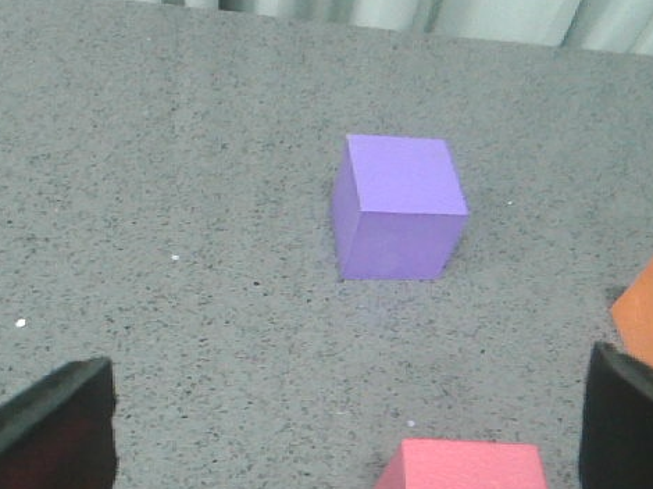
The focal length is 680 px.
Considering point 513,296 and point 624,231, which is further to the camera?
point 624,231

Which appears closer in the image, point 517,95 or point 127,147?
point 127,147

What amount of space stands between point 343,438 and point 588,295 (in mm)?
189

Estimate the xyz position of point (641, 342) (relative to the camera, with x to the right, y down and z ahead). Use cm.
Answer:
(17.9, 5.6, 38.6)

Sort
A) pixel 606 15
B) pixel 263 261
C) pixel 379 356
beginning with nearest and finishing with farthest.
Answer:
pixel 379 356
pixel 263 261
pixel 606 15

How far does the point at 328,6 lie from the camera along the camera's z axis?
1.942ft

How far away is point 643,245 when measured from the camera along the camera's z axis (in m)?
0.461

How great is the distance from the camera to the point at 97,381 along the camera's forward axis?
94 millimetres

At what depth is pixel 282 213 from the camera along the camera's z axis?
0.427 metres

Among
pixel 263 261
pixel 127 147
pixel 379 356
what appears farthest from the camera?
pixel 127 147

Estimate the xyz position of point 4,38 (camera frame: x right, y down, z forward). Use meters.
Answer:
(-0.227, -0.146, 0.492)

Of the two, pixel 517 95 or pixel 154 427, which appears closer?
pixel 154 427

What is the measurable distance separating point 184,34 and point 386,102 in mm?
165

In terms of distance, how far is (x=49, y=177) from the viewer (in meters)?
0.416

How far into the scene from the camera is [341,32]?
0.567 metres

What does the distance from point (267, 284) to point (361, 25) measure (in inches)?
11.68

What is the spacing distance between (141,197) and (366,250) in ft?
0.468

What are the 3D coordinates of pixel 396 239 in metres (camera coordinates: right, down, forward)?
(0.039, -0.003, 0.377)

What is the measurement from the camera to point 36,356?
1.117 feet

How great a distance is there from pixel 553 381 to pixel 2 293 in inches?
11.75

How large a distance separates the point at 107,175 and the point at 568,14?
1.359 feet

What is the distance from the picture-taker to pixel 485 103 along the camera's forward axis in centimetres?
53.7

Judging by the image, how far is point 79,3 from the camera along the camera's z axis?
1.749ft
